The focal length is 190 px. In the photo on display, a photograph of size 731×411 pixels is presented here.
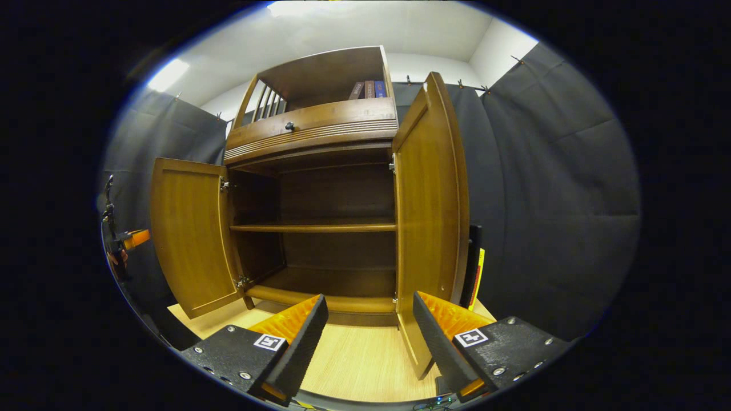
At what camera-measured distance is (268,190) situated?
75.5cm

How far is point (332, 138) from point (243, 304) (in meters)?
0.831

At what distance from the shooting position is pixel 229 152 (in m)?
0.480

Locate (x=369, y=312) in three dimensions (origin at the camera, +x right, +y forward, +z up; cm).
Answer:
(0.9, 46.3, -34.5)

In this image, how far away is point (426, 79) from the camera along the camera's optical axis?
0.157m

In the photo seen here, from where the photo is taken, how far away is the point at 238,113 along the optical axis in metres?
0.495

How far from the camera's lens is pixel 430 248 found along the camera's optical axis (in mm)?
223

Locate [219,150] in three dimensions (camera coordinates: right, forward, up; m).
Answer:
(-1.216, 1.057, 0.556)

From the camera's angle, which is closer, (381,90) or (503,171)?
(381,90)

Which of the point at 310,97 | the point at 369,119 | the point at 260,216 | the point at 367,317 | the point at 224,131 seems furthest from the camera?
the point at 224,131

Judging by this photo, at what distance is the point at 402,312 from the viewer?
0.400 m

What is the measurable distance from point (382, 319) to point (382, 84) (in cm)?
109.9

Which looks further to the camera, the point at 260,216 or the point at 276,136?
the point at 260,216

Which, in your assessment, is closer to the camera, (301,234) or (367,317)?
(367,317)

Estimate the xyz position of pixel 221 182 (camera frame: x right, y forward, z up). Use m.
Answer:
(-0.499, 0.477, 0.105)

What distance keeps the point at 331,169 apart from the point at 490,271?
1.126 metres

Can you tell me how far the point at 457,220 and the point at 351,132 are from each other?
1.317 ft

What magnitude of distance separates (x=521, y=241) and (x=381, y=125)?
1001mm

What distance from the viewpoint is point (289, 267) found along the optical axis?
86.2 centimetres

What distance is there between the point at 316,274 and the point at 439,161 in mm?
778

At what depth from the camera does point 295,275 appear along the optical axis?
74.4 centimetres

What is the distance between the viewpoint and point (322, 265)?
857 millimetres

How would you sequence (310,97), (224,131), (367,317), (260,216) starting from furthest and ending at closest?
1. (224,131)
2. (310,97)
3. (260,216)
4. (367,317)
